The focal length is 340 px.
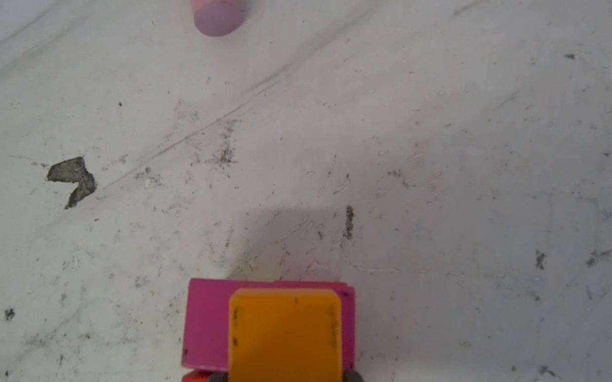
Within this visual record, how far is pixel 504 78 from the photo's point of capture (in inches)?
7.08

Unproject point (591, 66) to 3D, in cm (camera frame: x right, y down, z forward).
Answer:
(13.9, -5.7, 17.8)

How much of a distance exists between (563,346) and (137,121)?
229 mm

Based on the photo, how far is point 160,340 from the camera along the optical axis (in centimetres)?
16.0

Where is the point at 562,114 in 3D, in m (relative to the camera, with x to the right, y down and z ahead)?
(0.122, -0.034, 0.174)

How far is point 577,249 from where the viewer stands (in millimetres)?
159

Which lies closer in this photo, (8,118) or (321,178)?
(321,178)

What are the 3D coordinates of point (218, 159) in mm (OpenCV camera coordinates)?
(-48, -16, 180)

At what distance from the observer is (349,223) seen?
0.550 ft

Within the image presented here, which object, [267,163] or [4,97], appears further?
[4,97]

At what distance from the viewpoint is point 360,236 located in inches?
6.54

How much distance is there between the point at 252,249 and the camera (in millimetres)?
168

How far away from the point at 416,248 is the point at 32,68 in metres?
0.247

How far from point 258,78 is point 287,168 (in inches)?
2.06

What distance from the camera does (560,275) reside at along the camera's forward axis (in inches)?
6.17

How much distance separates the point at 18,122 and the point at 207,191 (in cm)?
12.9

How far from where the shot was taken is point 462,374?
0.150 metres

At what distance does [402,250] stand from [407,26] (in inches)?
4.48

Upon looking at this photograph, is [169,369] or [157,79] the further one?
[157,79]

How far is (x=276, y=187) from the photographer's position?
17.4 cm

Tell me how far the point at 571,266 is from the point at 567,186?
34 millimetres
